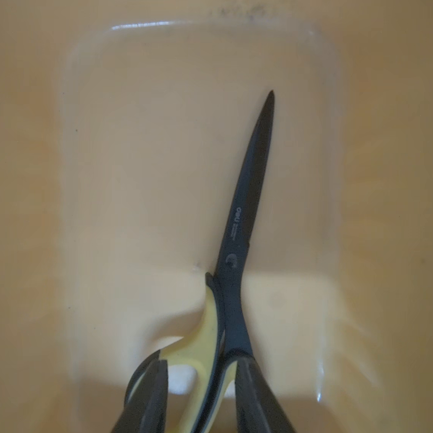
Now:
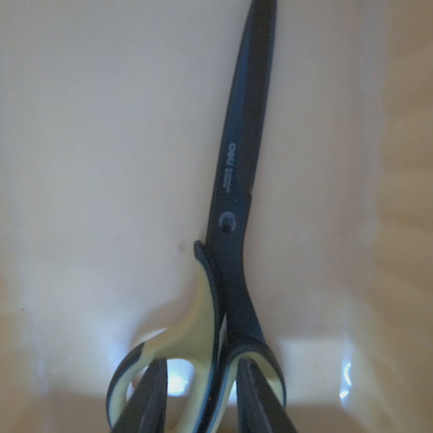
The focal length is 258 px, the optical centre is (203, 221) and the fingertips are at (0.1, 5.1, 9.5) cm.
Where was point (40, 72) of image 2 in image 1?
[109, 134]
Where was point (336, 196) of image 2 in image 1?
[311, 236]
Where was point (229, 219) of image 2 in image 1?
[232, 259]
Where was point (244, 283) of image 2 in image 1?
[241, 307]
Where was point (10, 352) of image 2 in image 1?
[56, 342]
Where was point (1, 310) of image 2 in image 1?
[55, 306]
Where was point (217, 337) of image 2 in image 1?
[217, 348]
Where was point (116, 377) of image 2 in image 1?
[137, 374]
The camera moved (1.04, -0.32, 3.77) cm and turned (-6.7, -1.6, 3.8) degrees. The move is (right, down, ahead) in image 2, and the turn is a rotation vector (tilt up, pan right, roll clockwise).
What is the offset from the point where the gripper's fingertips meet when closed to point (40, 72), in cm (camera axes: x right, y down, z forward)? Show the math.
In image 1: (109, 134)
Lens distortion: small
Corrected for the turn = (109, 134) rotated by (6.7, 1.6, -3.8) degrees = (106, 107)
Shift in x = 106 − 40 = 66 px
Pixels from centre = 106 − 203 = -97 px
Depth = (focal length × move right − pixels from centre × move ahead) / shift = (258 × 1.04 − (-97) × 3.77) / 66 = (268.32 − (-365.69)) / 66 = 634.01 / 66 = 9.6 cm
Right of the camera ≈ -6.1 cm
Down from the camera ≈ -5.2 cm
Offset = (right, down, depth) − fingertips = (-6.1, -5.2, 9.6) − (0.1, 5.1, 9.5) = (-6.2, -10.3, 0.1) cm
Would the fingertips close on that exact spot? no
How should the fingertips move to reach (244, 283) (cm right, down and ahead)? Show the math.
In image 1: (241, 307)
Lens distortion: small, but non-square pixels can throw off triangulation
Depth by eye ≈ 9.6 cm
Right of the camera = (x − centre x) × depth / focal length = (244 − 203) × 9.6 / 258 = 1.5 cm
Down from the camera = (y − centre y) × depth / focal length = (283 − 221) × 9.6 / 258 = 2.3 cm
Offset = (right, down, depth) − fingertips = (1.5, 2.3, 9.6) − (0.1, 5.1, 9.5) = (1.4, -2.8, 0.1) cm
Would the fingertips close on that exact spot? no
